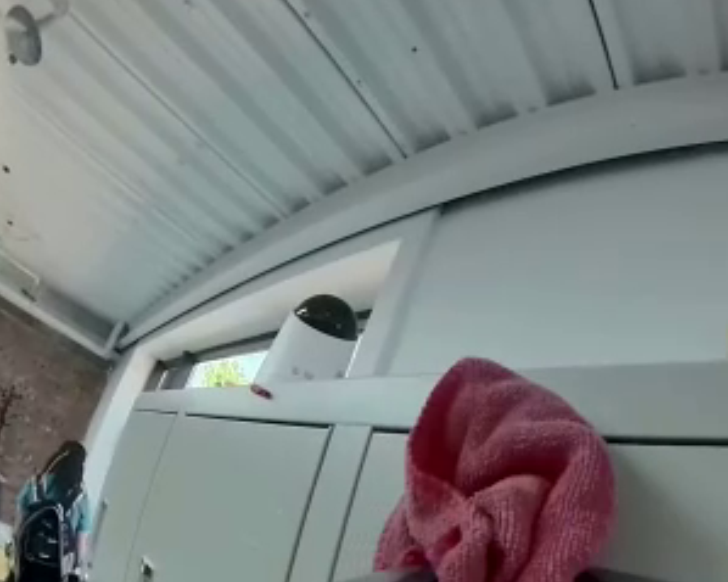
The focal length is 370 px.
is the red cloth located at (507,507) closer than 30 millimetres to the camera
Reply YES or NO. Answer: NO
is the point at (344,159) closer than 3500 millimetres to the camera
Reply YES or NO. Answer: YES
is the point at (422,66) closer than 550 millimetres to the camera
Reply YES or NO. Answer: NO
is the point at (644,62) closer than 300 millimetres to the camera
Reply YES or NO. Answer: NO
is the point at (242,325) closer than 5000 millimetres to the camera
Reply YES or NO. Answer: YES
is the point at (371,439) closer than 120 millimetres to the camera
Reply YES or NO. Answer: NO
